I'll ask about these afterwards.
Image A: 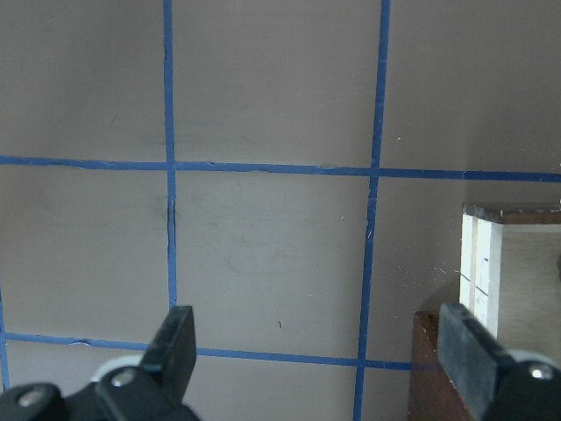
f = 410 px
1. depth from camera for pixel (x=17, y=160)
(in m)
The camera is 0.502 meters from pixel (x=17, y=160).
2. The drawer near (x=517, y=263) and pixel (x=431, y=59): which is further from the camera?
Pixel (x=431, y=59).
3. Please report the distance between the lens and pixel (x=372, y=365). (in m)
Approximately 0.505 meters.
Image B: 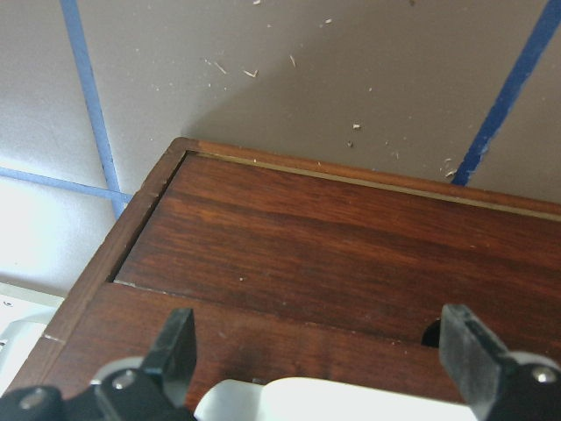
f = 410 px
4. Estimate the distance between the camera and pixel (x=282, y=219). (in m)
Pixel (x=282, y=219) sits about 0.225 meters away.
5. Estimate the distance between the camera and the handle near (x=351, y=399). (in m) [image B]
Roughly 0.159 meters.
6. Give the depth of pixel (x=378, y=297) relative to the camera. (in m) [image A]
Looks like 0.490 meters.
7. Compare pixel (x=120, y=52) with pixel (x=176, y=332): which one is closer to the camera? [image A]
The closer one is pixel (x=176, y=332).
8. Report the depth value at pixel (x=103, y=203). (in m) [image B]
Depth: 0.332 meters.
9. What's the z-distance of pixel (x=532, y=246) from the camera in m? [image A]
Maybe 0.345 meters.
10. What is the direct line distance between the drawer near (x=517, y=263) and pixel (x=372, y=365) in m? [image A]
They're about 0.233 meters apart.
